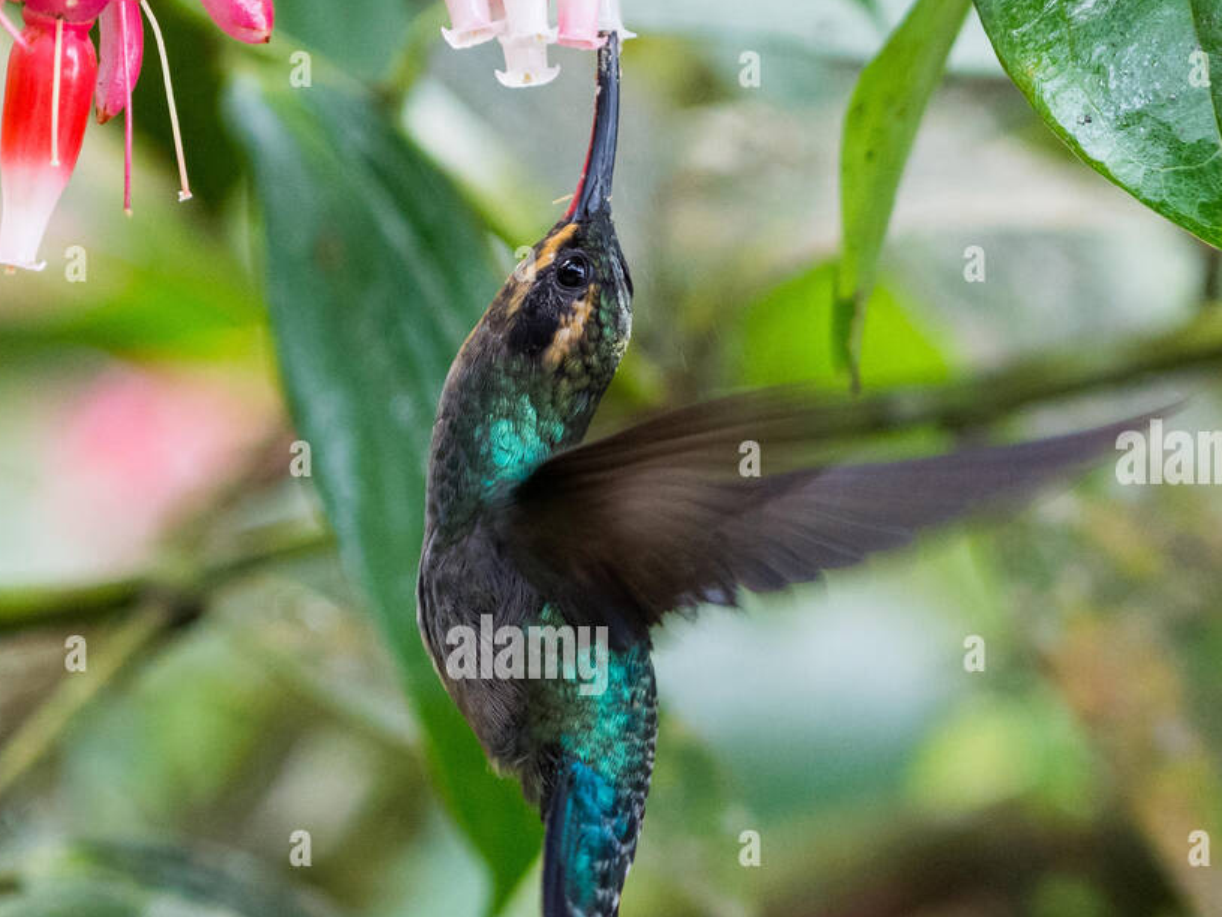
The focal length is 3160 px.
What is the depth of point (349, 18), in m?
0.516
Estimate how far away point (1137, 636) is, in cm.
53.1
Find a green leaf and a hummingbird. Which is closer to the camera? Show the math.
Green leaf: at (379, 376), depth ≈ 39.4 cm
Hummingbird: at (625, 576), depth ≈ 30.6 cm
Comparison: 30.6 < 39.4
Closer to the camera: hummingbird
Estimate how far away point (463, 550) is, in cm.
31.2
